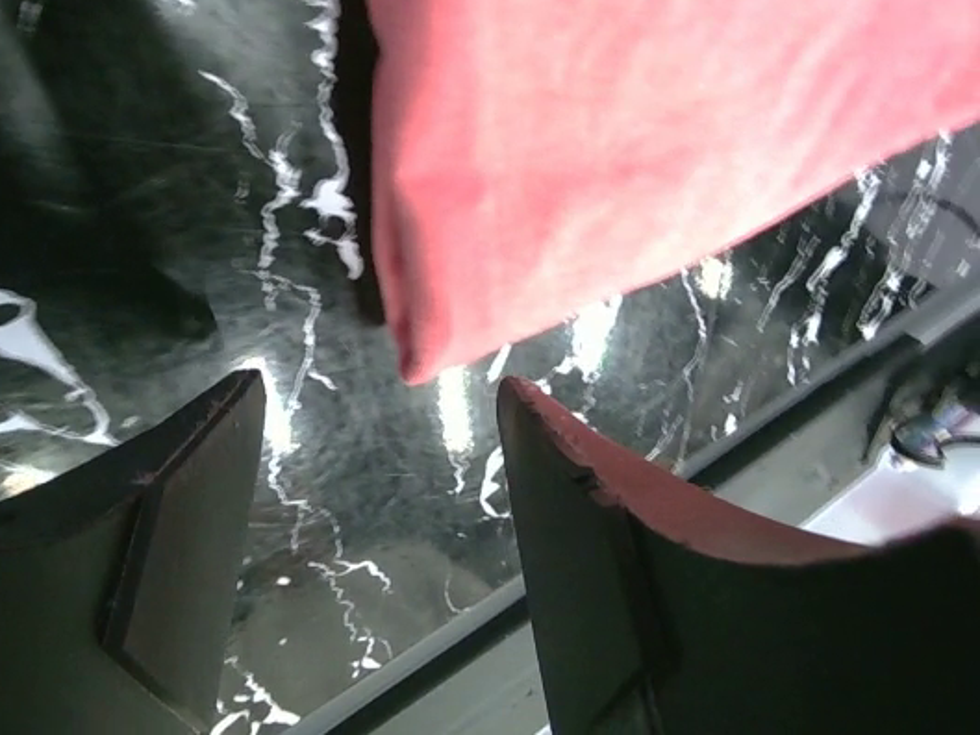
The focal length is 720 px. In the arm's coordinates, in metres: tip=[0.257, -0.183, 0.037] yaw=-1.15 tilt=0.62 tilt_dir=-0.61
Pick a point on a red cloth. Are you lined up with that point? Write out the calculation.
Red cloth: at (649, 49)
Going straight down, the gripper lands at: (320, 325)
Offset right in the picture: about 0.064 m
Offset up in the picture: about 0.061 m
Picture right, in the arm's axes = (cos(yaw), sin(yaw)) = (cos(-1.15), sin(-1.15)) = (0.408, -0.913)
Picture up, in the arm's axes = (-sin(yaw), cos(yaw)) = (0.913, 0.408)
Move = offset right * picture right + offset up * picture up = 0.064 * (0.408, -0.913) + 0.061 * (0.913, 0.408) = (0.082, -0.034) m
New position = tip + move = (0.257, -0.183) + (0.082, -0.034) = (0.339, -0.217) m
Distance to move = sqrt(0.082^2 + (-0.034)^2) = 0.089 m
Lined up (within 0.02 m)? 0.089 >= 0.02, so no
